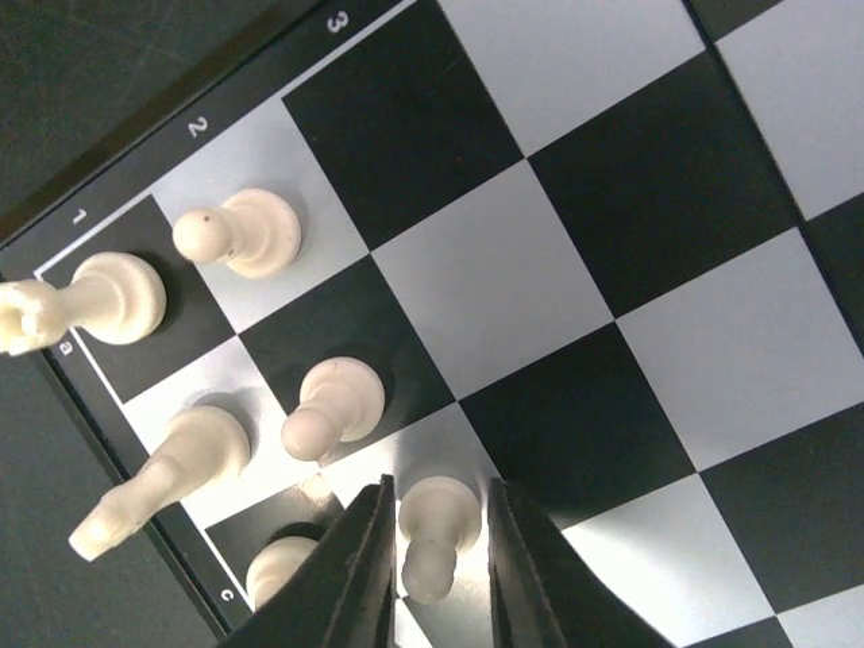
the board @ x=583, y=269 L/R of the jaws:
right
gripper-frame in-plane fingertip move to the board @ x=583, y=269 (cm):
2.4 right; 4.1 up
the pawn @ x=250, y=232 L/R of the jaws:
left
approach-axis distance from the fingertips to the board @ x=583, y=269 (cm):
1.4
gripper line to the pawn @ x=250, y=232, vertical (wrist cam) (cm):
4.8 up
